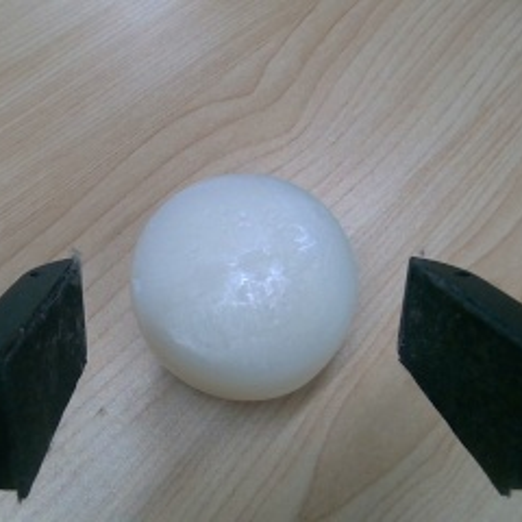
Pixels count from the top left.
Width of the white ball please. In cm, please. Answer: 6.1
